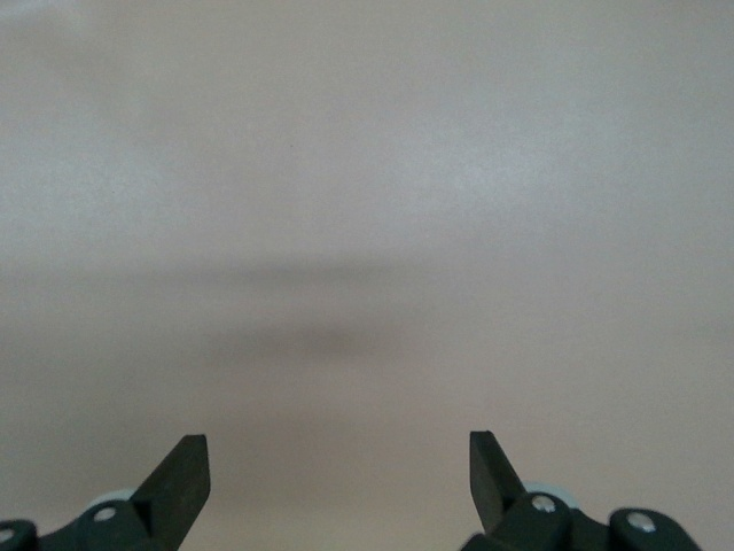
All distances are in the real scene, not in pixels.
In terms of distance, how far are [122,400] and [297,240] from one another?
353 millimetres

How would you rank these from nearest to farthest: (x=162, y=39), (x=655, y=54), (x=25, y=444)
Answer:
(x=655, y=54), (x=162, y=39), (x=25, y=444)

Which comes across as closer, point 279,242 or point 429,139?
point 429,139

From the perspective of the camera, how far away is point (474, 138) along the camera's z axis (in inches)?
21.36

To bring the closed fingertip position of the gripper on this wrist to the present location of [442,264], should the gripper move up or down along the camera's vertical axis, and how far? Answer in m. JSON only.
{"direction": "up", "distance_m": 0.076}

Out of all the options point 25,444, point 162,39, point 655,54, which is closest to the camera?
point 655,54

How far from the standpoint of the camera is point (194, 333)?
615mm

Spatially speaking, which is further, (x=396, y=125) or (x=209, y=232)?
(x=209, y=232)

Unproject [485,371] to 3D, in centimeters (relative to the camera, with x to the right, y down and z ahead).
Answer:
(15.2, 12.3, 58.1)

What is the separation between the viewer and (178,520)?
126 millimetres

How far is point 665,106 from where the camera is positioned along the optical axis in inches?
20.32

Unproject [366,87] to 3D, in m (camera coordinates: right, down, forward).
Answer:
(-0.004, -0.234, 0.547)

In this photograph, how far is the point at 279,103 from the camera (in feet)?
1.84

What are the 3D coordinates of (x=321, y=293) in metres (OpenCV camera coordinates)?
(-0.064, 0.021, 0.588)

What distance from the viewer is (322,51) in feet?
1.79

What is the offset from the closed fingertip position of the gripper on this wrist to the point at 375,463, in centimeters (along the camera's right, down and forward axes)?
(1.9, 19.8, 45.0)

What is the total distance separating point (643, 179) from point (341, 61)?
1.296 ft

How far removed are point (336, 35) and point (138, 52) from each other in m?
0.26

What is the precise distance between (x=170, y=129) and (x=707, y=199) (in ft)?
2.21

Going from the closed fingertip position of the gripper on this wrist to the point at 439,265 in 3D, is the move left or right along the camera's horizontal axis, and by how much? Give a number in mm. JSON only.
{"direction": "right", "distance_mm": 100}

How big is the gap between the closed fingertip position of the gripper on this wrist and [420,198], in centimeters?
43.2

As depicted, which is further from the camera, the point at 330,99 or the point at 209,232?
the point at 209,232

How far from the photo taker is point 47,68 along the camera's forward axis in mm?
583

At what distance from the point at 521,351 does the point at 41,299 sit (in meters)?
0.67

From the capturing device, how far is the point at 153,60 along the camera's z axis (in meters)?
0.57

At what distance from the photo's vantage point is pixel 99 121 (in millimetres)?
586

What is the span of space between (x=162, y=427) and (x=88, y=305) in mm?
203
